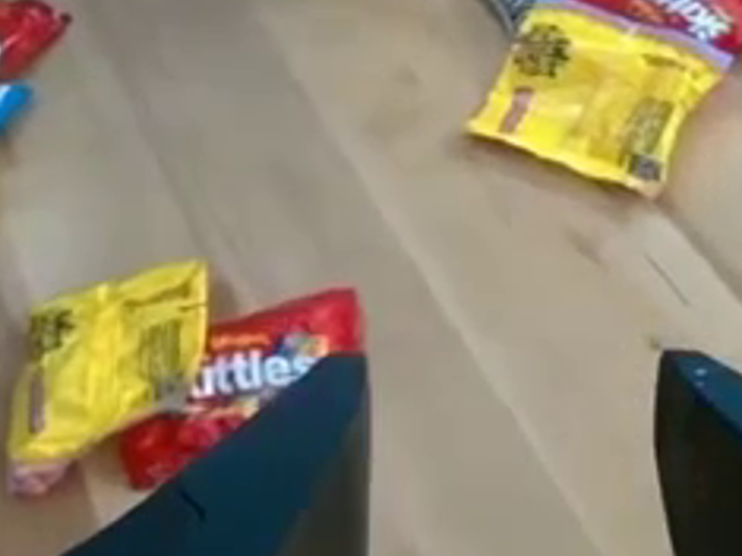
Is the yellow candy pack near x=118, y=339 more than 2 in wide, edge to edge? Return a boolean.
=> True
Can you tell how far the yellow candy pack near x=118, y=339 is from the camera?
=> 35.7 cm.
